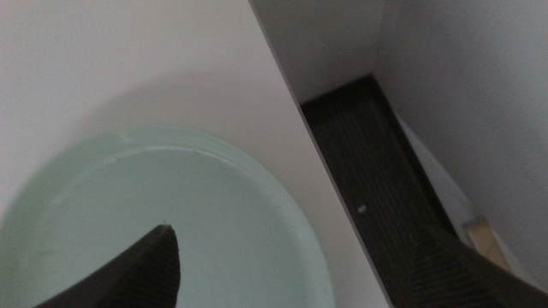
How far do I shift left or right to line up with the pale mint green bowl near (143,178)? Approximately 8.1 cm left.
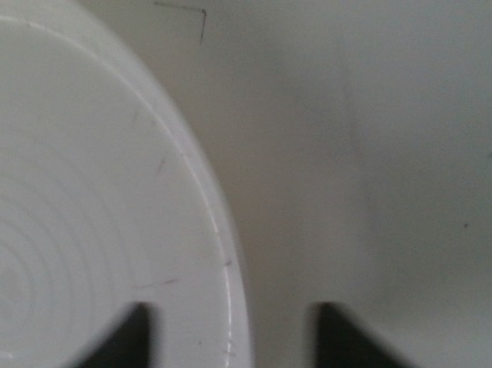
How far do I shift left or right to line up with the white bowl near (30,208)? Approximately 5.7 cm left.
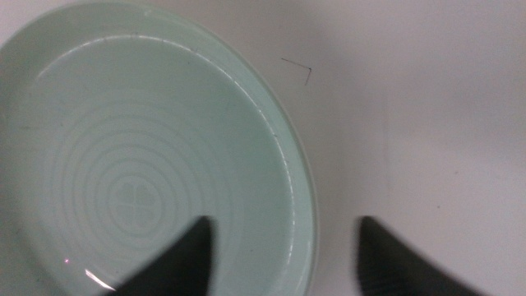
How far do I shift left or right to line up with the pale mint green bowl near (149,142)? Approximately 6.1 cm left.
